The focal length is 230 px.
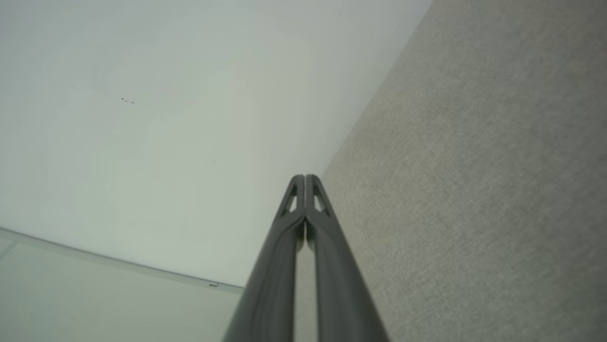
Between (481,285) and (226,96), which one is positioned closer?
(481,285)

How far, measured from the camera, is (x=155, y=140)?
2.122ft

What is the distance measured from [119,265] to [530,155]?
1254 mm

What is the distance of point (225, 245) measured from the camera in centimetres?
87.2

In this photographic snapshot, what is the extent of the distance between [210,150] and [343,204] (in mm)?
466

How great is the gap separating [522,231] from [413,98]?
18.5cm

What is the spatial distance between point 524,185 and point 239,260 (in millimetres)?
942

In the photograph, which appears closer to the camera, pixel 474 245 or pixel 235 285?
pixel 474 245

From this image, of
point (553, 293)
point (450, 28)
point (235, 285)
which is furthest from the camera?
point (235, 285)

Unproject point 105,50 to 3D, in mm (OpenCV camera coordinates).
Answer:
(-470, -285, 535)

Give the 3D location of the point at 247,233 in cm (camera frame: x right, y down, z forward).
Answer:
(-19.6, 23.3, 83.7)

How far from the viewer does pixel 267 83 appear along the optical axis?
0.565 metres

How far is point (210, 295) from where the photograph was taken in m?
1.024

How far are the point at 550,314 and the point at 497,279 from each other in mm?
28

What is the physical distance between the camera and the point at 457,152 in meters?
0.184

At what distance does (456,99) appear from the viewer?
0.205 m

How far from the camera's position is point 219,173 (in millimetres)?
698

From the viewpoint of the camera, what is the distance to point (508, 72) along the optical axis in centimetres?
16.7

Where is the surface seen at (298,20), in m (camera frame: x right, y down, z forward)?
(-0.009, -0.323, 0.499)

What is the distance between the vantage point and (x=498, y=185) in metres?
0.147

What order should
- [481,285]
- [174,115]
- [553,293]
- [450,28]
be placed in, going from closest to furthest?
1. [553,293]
2. [481,285]
3. [450,28]
4. [174,115]

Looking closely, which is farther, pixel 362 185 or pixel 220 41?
pixel 220 41

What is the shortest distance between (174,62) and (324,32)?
0.356 metres
